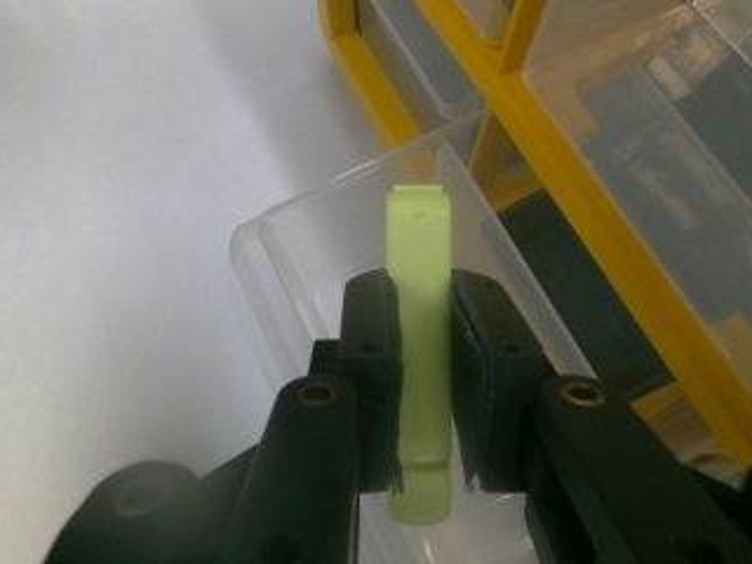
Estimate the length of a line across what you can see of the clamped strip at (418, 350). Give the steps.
True size ≈ 6.5 cm
Opposite edges: (417, 184), (421, 525)
Size in the image = √((421 − 417)² + (525 − 184)²) = 341 px
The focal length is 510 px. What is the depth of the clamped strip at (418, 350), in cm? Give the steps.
Distance from the camera = focal length × true size ÷ size in the image = 510 × 6.5 ÷ 341 = 9.7 cm
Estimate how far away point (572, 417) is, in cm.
6.3
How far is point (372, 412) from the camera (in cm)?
7.6
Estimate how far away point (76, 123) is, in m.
0.294
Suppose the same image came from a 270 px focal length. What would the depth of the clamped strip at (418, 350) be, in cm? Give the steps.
Distance from the camera = focal length × true size ÷ size in the image = 270 × 6.5 ÷ 341 = 5.1 cm
